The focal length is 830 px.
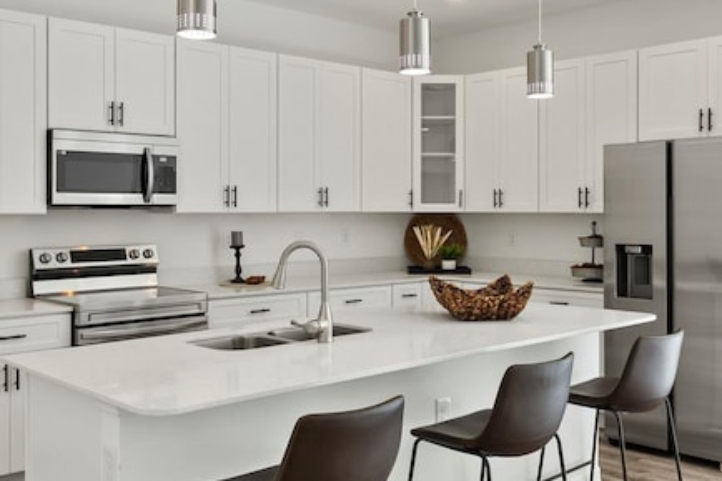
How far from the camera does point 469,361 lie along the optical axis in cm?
334

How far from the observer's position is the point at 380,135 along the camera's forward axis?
5.85 metres

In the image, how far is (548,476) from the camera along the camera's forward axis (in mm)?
3735

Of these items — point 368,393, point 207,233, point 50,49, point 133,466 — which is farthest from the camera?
point 207,233

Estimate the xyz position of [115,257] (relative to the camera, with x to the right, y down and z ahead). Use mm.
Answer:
(-1413, 94, 4815)

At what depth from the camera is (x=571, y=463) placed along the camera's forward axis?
3.83m

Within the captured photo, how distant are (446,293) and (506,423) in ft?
2.87

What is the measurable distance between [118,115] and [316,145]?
1.40 meters

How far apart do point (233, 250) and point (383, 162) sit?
4.05 feet

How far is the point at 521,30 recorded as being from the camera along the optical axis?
6100 millimetres

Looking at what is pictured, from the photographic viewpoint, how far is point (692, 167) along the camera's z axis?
4.42m

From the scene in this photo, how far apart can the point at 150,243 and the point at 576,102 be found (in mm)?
2849

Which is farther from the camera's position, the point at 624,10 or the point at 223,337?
the point at 624,10

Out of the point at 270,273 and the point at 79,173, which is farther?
the point at 270,273

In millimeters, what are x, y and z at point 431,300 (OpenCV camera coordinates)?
(504, 425, 5929)

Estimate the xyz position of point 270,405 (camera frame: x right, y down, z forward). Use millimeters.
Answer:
(-289, 525, 2678)

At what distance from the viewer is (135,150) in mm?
4590

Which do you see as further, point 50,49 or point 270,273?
point 270,273

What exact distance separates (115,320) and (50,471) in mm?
1728

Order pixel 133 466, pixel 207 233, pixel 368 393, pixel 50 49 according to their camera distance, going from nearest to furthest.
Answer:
pixel 133 466, pixel 368 393, pixel 50 49, pixel 207 233

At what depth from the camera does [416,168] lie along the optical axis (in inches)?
238

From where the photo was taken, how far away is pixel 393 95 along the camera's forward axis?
5.93 m

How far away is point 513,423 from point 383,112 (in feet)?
11.5
